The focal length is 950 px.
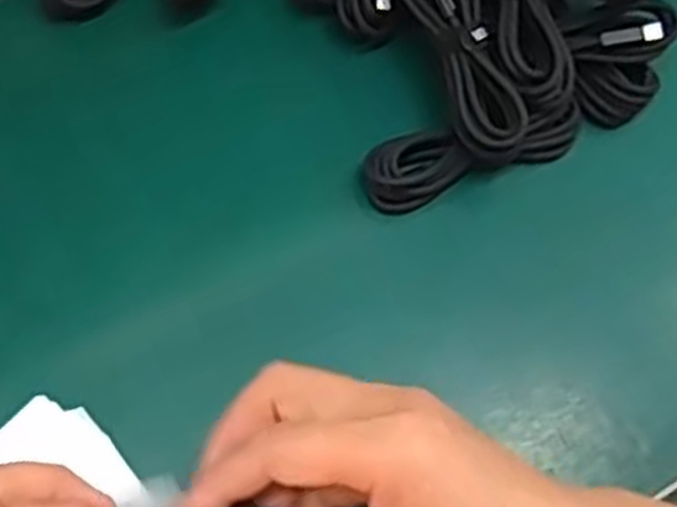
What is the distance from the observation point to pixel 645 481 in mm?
417

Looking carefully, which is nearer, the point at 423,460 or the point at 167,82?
the point at 423,460

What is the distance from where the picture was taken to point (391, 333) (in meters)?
0.43

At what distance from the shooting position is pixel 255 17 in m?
0.48

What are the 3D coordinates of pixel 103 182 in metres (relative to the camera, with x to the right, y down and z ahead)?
(-0.111, -0.034, 0.437)

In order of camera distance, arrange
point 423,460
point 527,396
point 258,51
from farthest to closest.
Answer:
point 258,51, point 527,396, point 423,460

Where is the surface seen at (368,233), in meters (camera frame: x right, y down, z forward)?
(0.013, -0.010, 0.444)

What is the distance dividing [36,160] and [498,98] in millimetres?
217

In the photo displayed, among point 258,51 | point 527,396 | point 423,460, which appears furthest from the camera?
point 258,51

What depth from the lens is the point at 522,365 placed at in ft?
1.42

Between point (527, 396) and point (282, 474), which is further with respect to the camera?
point (527, 396)

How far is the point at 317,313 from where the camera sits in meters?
0.43

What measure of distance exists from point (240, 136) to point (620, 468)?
222 mm

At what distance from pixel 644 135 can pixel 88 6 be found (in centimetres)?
28.1

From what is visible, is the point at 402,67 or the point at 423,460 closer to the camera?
the point at 423,460

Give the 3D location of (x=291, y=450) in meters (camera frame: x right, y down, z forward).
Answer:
(-0.015, 0.063, 0.305)

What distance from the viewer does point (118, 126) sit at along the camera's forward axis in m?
0.45

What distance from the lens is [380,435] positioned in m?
0.30

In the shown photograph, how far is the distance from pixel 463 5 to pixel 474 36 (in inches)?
0.68

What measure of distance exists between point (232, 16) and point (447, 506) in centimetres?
28.6

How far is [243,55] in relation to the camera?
0.47 meters

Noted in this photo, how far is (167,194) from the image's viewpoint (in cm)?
43.9

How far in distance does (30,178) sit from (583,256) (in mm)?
262
